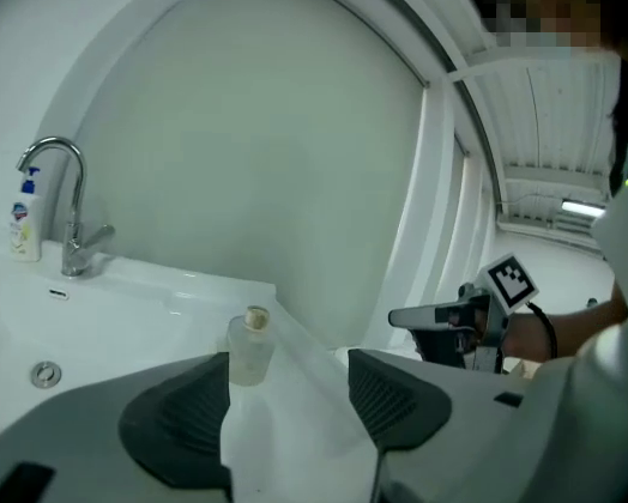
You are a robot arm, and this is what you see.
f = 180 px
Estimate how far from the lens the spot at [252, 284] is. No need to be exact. 20 inches
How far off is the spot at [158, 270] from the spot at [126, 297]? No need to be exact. 4 inches
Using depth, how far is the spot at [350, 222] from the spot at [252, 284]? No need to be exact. 23 inches
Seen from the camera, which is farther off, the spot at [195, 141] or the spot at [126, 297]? The spot at [195, 141]
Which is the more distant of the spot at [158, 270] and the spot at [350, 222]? The spot at [350, 222]
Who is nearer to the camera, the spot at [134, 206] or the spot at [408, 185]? The spot at [134, 206]
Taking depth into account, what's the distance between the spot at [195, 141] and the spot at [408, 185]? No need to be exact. 48 inches
